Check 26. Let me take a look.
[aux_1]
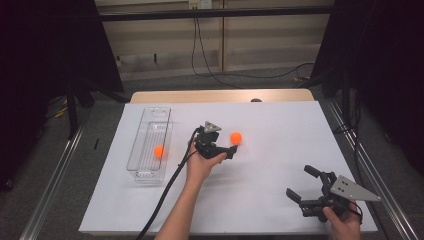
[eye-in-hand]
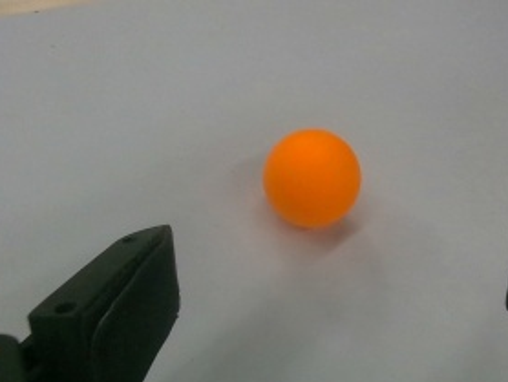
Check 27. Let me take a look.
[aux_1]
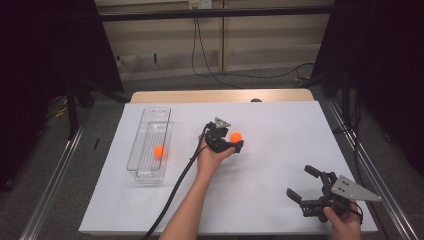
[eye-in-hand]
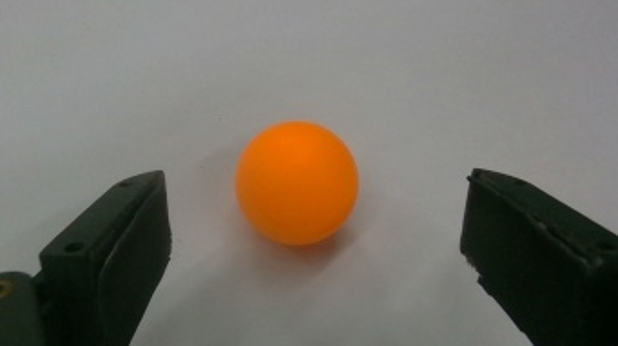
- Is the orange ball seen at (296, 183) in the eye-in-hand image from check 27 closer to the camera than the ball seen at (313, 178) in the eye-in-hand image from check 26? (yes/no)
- yes
